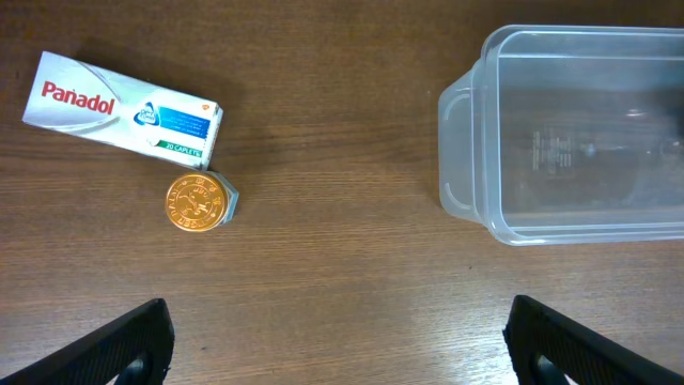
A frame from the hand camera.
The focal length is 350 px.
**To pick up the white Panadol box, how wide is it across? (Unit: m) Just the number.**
0.048

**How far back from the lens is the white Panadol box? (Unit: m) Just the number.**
0.241

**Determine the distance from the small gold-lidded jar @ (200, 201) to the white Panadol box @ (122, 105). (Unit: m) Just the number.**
0.092

